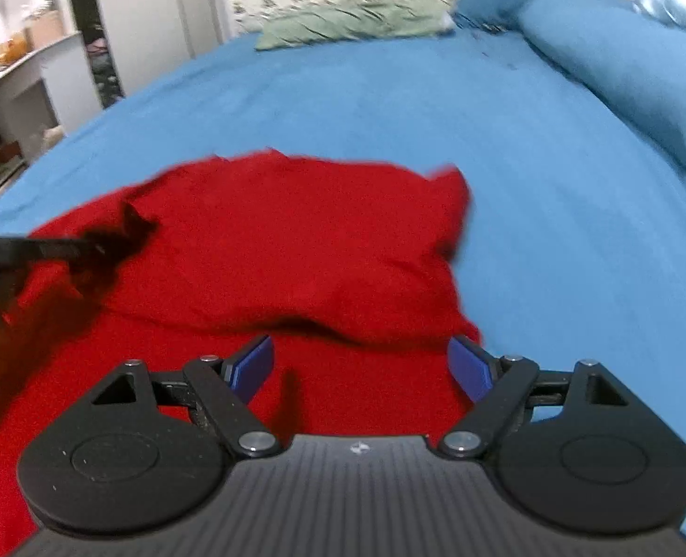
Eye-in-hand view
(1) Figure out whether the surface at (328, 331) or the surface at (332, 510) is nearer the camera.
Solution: The surface at (332, 510) sits closer.
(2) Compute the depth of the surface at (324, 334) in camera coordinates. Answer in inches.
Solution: I'd say 6.5 inches.
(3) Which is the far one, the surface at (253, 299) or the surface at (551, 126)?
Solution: I'd go with the surface at (551, 126).
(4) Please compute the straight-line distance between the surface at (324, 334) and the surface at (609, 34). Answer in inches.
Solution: About 24.2 inches apart.
